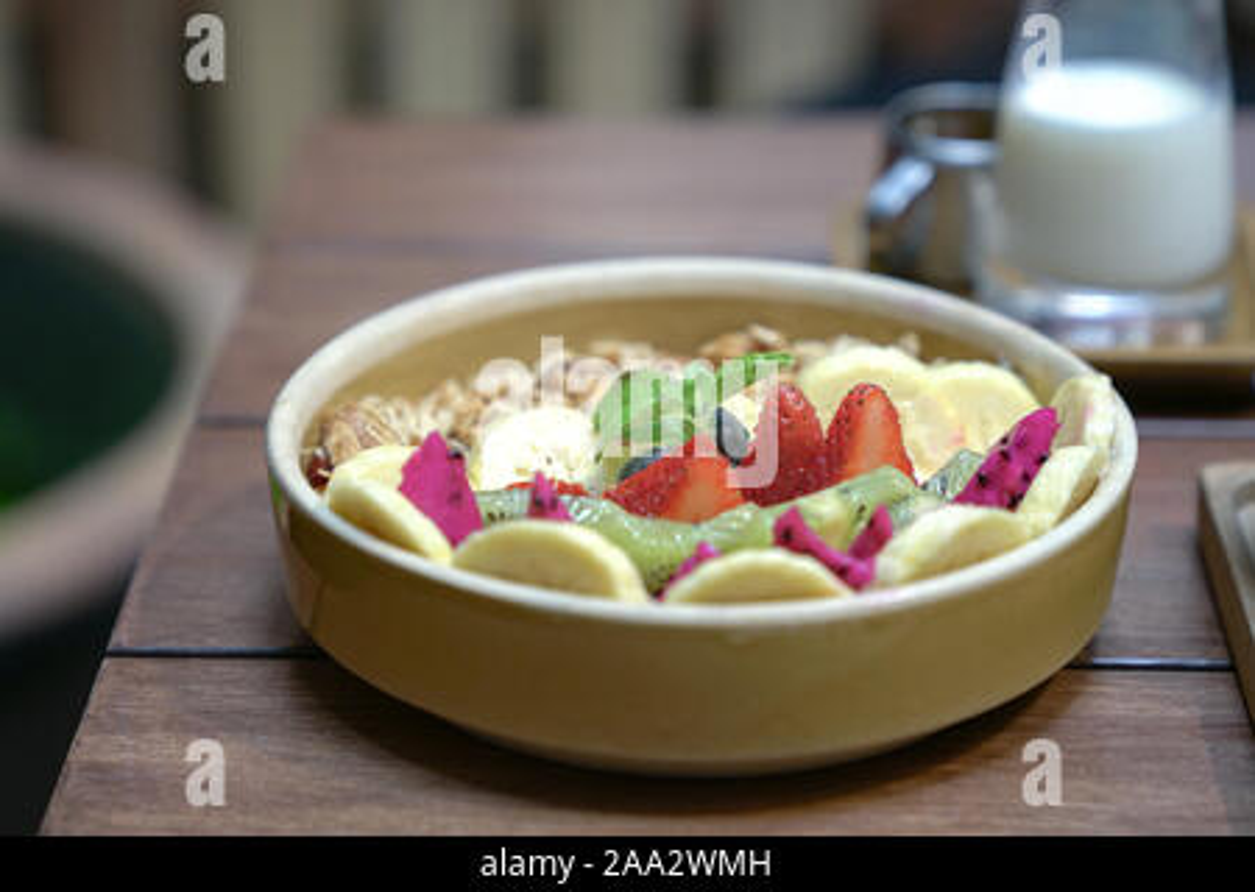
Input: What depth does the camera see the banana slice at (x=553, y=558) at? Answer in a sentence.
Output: Looking through the camera, the banana slice at (x=553, y=558) is about 55.1 cm away.
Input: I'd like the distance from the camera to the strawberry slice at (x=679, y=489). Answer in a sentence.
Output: The strawberry slice at (x=679, y=489) sits 59.5 cm from the camera.
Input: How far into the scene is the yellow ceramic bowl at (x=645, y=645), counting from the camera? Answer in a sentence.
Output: The yellow ceramic bowl at (x=645, y=645) lies at roughly 54.0 cm from the camera.
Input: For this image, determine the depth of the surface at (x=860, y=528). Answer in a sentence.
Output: Judging by eye, the surface at (x=860, y=528) is 58.1 cm from the camera.
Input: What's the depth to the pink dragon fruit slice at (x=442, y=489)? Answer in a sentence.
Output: Along the camera's viewing axis, the pink dragon fruit slice at (x=442, y=489) is 58.4 cm out.
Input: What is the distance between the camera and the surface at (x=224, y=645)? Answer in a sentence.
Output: Judging by eye, the surface at (x=224, y=645) is 61.8 cm from the camera.
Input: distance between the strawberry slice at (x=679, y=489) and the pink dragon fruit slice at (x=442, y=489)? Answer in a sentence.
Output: Between the strawberry slice at (x=679, y=489) and the pink dragon fruit slice at (x=442, y=489), the distance is 4.9 cm.
